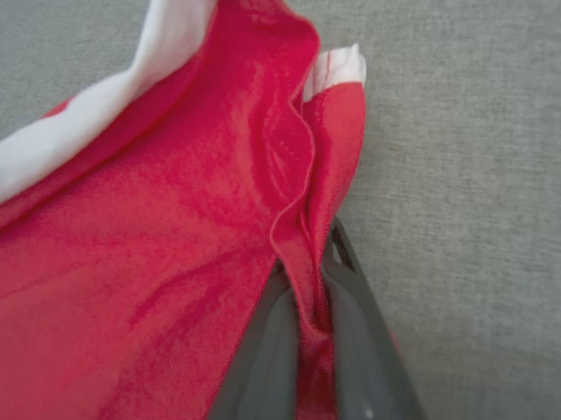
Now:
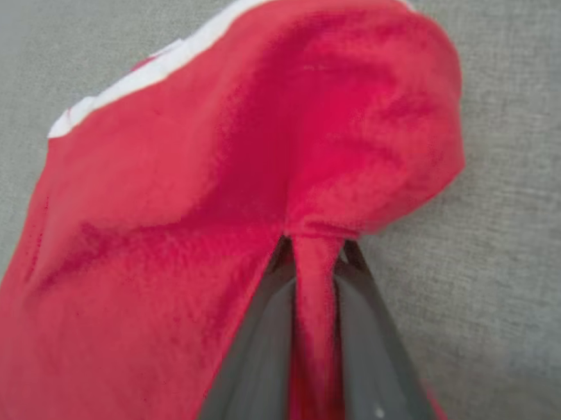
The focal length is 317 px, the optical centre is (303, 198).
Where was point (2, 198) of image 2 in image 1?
out of view
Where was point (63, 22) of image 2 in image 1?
out of view
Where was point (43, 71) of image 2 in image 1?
out of view
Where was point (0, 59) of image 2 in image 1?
out of view
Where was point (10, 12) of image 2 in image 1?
out of view
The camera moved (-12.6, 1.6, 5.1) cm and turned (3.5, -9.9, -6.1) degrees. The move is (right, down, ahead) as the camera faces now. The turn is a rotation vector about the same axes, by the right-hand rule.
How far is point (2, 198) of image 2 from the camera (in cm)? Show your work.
Match in image 1: out of view, so can't triangulate
Estimated depth ≈ 19.5 cm
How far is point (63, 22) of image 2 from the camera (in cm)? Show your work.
Match in image 1: out of view, so can't triangulate
Estimated depth ≈ 22.5 cm
